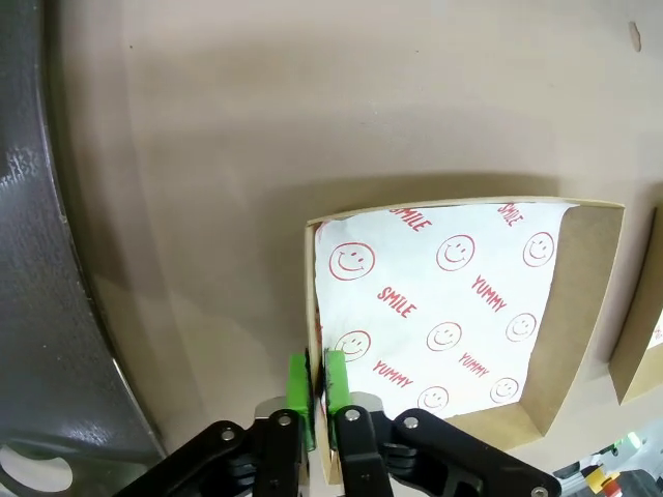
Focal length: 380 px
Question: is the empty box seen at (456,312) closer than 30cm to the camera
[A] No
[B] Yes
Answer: B

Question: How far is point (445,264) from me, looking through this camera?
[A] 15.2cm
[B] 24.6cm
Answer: A

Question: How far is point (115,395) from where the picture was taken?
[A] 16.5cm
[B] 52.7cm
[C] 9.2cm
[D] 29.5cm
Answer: A

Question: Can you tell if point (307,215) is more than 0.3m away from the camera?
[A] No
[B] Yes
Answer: A

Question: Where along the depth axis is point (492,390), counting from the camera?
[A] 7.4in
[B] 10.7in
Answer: A

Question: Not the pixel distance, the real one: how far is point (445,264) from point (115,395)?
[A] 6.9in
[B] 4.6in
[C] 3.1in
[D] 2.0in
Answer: A

